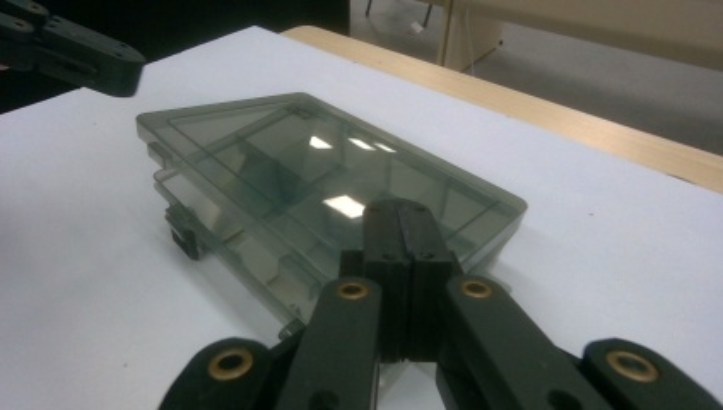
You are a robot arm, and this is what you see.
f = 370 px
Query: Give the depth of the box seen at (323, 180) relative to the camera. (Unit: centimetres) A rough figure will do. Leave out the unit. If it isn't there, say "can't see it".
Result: 25
